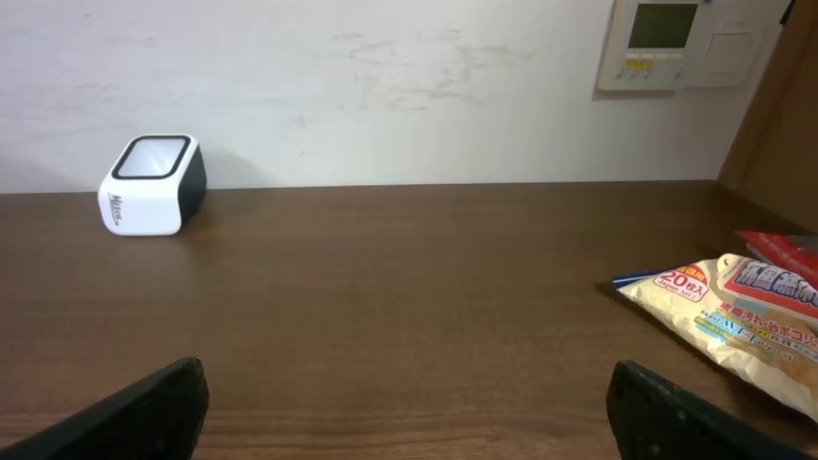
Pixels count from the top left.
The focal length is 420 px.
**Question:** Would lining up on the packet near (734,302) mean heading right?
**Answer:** yep

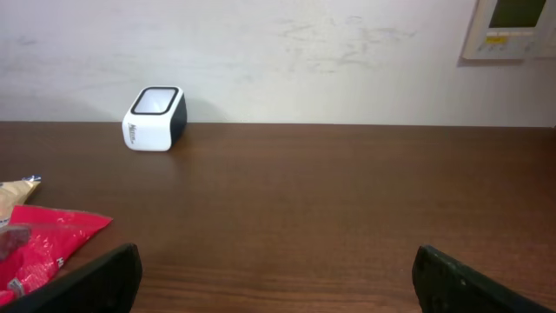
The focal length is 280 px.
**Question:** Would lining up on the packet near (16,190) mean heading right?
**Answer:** nope

